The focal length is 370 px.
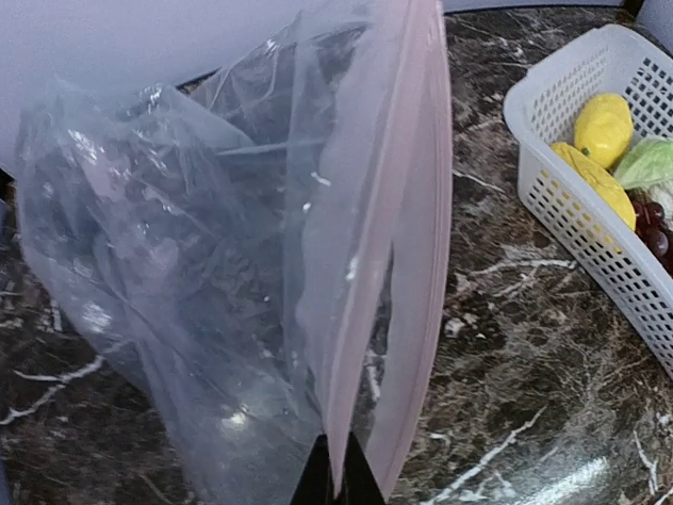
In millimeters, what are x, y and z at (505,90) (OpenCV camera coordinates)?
(189, -181, 352)

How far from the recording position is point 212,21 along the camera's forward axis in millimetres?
367

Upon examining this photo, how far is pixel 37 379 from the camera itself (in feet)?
0.893

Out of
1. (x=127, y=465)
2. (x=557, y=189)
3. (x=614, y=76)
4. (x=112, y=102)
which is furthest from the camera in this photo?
(x=112, y=102)

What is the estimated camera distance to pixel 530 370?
243 mm

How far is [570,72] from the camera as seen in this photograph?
23.8 centimetres

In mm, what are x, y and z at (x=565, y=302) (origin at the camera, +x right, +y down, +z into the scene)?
(189, 40, 259)

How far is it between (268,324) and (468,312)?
0.510 ft

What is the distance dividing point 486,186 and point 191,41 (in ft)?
1.254

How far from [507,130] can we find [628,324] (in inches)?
8.64

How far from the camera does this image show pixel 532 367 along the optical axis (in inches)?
9.58

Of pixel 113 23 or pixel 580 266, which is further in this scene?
pixel 113 23

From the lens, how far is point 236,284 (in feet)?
0.972

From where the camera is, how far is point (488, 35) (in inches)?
15.51

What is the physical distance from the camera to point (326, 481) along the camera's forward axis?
67 millimetres

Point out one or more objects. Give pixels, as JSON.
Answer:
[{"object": "basket", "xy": [593, 226]}, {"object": "smooth pinkish zipper strip", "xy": [391, 210]}]

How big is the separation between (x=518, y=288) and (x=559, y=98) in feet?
0.541

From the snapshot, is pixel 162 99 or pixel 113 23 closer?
pixel 113 23
